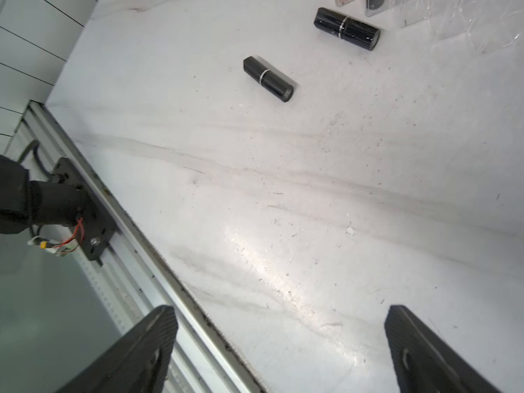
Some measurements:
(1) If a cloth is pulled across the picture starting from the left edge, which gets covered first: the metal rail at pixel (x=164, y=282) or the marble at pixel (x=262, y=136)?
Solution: The metal rail.
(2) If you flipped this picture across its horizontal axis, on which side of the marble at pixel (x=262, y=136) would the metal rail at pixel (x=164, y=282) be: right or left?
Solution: Left.
